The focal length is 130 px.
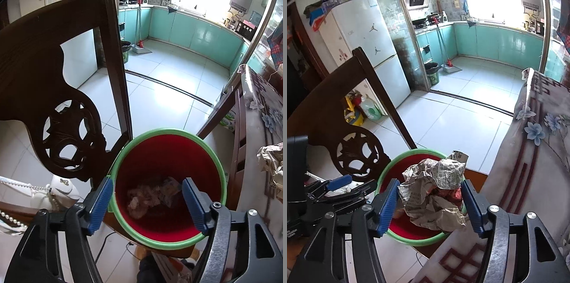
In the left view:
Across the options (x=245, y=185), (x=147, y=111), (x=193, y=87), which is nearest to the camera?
(x=245, y=185)

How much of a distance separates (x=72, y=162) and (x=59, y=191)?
9.0 cm

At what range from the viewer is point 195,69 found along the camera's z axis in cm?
161.9

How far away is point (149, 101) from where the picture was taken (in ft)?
3.991

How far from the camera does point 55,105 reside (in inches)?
6.80

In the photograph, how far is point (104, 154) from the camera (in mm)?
357

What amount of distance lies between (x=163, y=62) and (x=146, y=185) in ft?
5.714

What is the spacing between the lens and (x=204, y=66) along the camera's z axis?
1.709m

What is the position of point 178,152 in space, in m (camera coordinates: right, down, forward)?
(0.092, 0.028, 0.321)

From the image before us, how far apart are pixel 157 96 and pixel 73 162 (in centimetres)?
115.9

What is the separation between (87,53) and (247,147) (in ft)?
4.949

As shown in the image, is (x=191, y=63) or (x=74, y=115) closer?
(x=74, y=115)

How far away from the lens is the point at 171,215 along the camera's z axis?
1.216 ft

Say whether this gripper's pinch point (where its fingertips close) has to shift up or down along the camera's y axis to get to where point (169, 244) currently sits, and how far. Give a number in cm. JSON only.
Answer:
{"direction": "down", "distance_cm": 13.9}

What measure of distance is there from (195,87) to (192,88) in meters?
0.058

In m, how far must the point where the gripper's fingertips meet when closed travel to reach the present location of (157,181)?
0.314

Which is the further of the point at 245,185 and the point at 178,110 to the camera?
the point at 178,110

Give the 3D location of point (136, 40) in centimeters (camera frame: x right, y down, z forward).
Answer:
(-9.9, -154.7, 161.4)

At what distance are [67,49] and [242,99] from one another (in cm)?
131.3

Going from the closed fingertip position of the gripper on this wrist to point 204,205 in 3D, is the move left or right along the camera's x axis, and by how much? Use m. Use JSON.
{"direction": "right", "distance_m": 0.036}

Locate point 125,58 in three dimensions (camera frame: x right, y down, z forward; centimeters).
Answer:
(-21.5, -107.0, 146.9)

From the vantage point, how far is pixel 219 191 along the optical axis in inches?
9.31

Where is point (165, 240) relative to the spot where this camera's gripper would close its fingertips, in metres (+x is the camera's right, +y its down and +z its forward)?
(0.037, 0.143, 0.060)

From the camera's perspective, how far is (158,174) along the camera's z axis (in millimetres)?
422

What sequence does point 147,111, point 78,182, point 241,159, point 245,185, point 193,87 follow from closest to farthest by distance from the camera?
point 245,185 → point 241,159 → point 78,182 → point 147,111 → point 193,87

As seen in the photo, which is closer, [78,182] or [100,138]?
[100,138]

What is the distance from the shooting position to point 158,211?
385 millimetres
